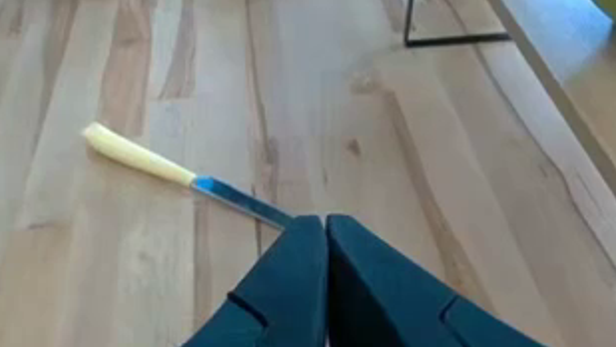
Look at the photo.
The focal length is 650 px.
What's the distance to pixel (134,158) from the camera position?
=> Pixel (134,158) sits about 49.9 cm away.
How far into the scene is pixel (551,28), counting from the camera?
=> About 37.7 cm.
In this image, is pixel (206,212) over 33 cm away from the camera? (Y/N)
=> Y
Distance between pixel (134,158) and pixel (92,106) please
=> My estimate is 9.4 cm.
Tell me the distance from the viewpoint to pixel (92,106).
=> 55.9 cm or so.
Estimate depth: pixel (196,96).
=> Close to 56.8 cm.
